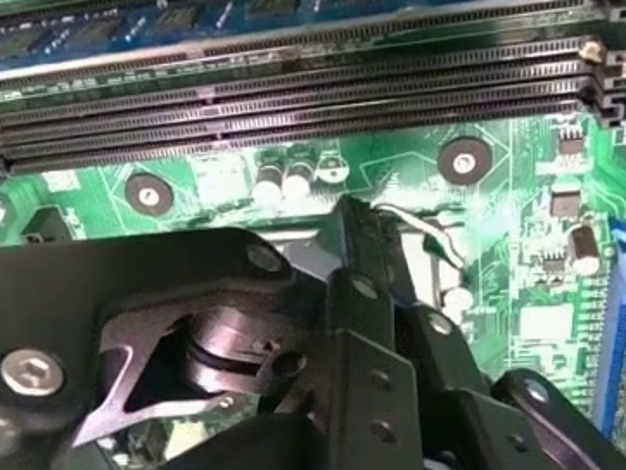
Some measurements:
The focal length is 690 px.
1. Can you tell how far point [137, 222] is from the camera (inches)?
7.0 inches
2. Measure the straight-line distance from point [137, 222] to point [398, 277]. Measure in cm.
7.7 centimeters
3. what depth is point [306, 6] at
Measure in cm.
11.6 centimeters
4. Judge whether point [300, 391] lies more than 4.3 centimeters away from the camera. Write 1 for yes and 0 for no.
1
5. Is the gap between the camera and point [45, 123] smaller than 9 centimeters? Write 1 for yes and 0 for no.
0
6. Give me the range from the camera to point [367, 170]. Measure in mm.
162 millimeters
